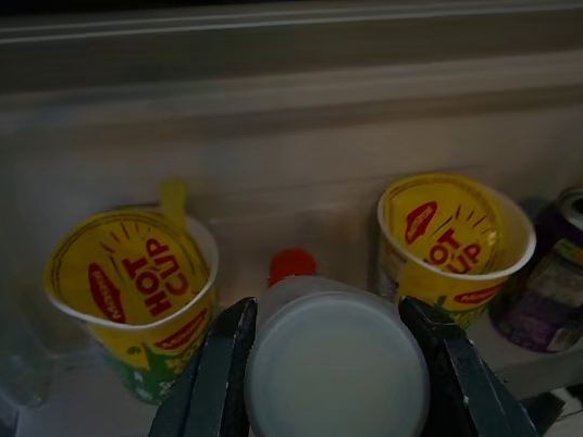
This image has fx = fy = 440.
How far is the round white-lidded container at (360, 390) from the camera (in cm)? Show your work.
True size: about 3.6 cm
Endpoints: (249, 362), (427, 407)
Size in the image = sqrt((427 - 249)^2 + (407 - 362)^2) = 184 px
Depth = focal length * true size / size in the image = 440 * 3.6 / 184 = 8.6 cm
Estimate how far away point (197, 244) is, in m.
0.249
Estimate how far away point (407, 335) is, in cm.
8.8
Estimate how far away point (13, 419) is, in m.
0.266
